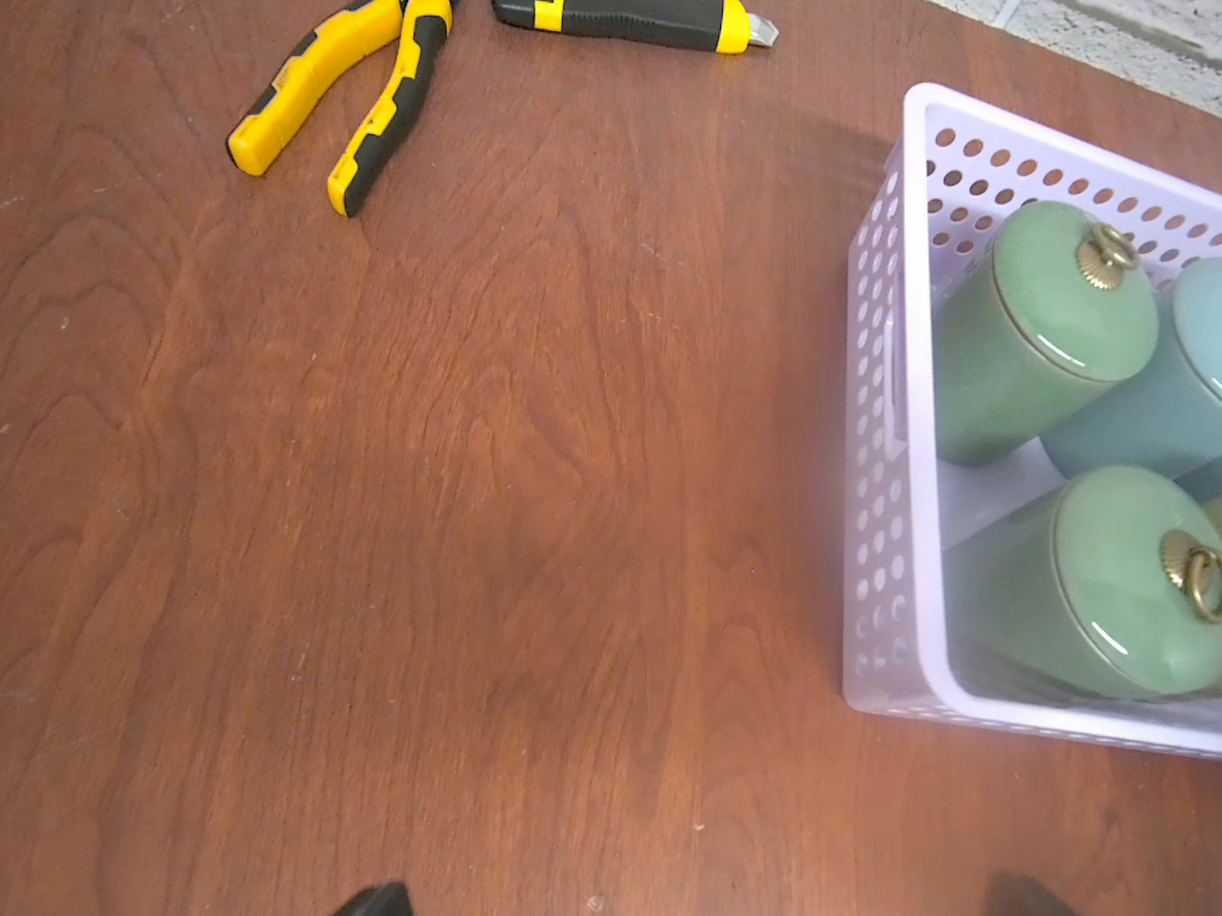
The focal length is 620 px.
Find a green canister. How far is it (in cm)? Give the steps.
Location: (1044, 326)
Endpoints: (979, 259), (1073, 411)
Apparent size = sqrt((1073 - 979)**2 + (411 - 259)**2) = 179 px
True size ~ 7.3 cm
Distance = focal length * true size / apparent size = 620 * 7.3 / 179 = 25.3 cm
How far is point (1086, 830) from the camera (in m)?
0.281
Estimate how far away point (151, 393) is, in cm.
23.1
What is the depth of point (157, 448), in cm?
22.6
